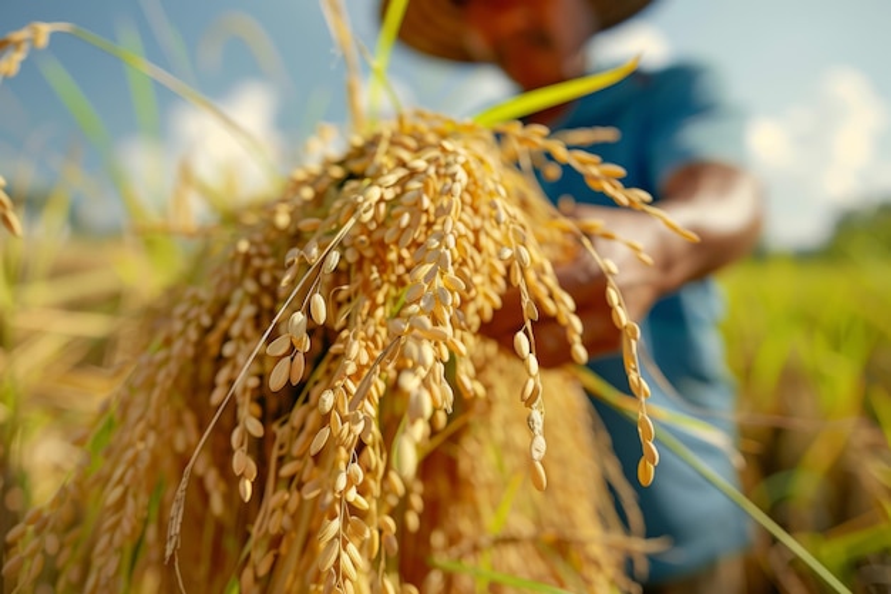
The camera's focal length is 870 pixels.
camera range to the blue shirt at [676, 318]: 45.4 inches
